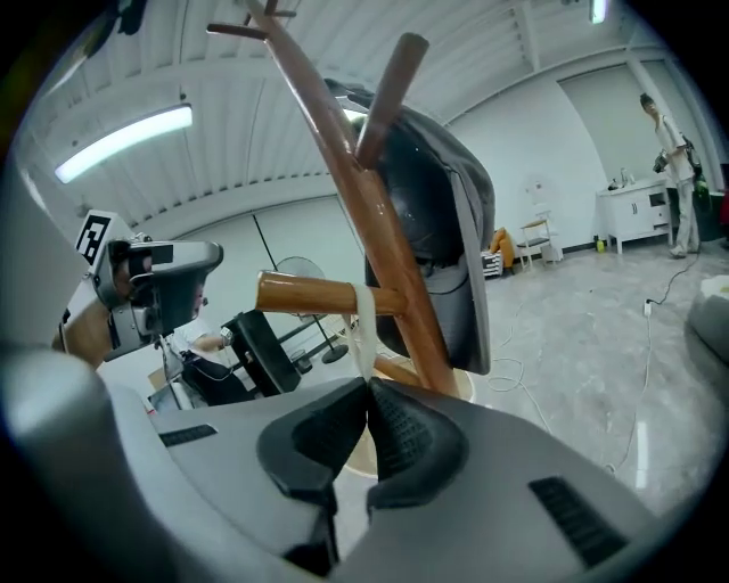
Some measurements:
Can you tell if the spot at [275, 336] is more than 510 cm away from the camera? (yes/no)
no
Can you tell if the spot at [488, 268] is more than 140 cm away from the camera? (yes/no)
yes
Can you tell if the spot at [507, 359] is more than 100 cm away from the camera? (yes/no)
yes
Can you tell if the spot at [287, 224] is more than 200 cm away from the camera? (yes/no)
yes
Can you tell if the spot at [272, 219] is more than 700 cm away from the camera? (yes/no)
no
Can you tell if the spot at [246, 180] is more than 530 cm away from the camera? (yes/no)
no
